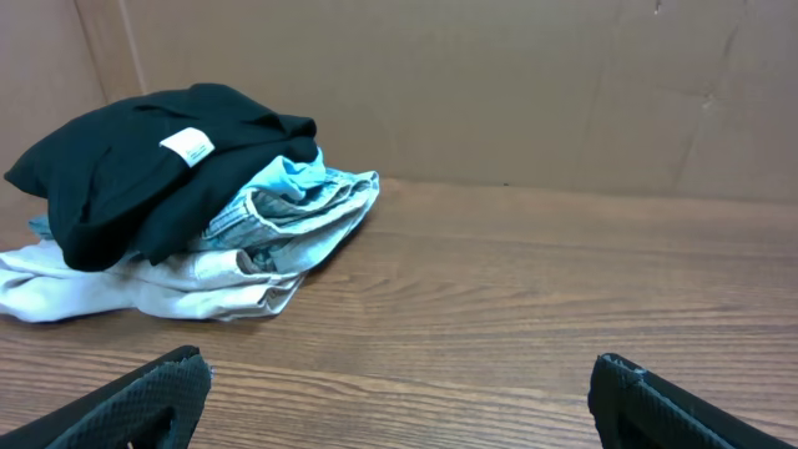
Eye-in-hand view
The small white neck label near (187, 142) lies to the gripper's left.
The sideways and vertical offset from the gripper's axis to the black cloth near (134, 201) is 18.7 cm to the left and 3.6 cm down.
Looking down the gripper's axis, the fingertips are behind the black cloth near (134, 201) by 18.9 cm.
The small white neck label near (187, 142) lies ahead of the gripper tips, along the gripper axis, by 24.0 cm.
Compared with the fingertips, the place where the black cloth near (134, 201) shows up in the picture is higher.
